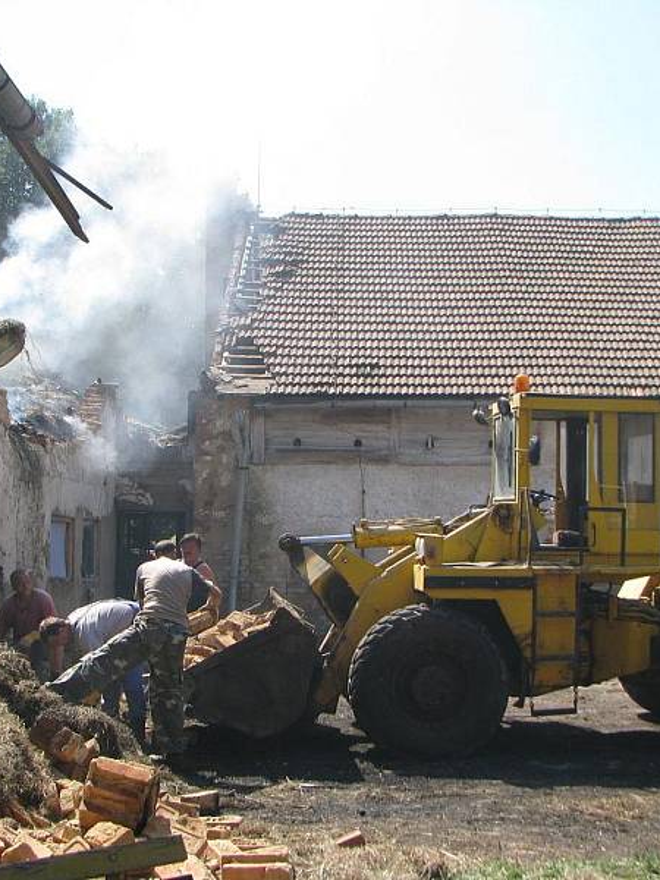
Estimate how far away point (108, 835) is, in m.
5.812
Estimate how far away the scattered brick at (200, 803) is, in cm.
702.3
